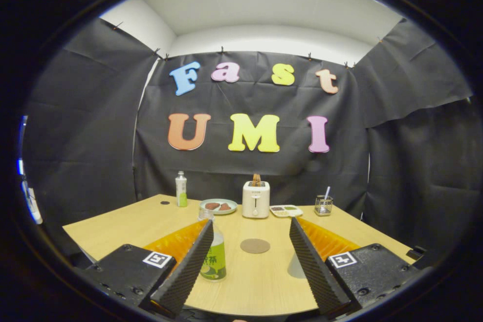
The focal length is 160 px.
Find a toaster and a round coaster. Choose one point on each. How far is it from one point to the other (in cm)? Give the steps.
Toaster: pixel (255, 203), depth ≈ 65.6 cm
Round coaster: pixel (252, 245), depth ≈ 41.4 cm
Gap in the image plane ≈ 8.2 cm
Depth gap = 65.6 − 41.4 = 24.2 cm
Distance = √(gap in the image plane² + depth gap²) = √(8.2² + 24.2²) = 25.6 cm
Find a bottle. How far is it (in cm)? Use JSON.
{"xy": [181, 180], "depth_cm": 70.9}
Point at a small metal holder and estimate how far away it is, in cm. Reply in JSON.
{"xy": [322, 202], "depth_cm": 69.4}
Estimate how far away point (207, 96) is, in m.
0.974
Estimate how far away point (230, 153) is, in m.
0.970
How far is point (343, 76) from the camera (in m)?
1.002
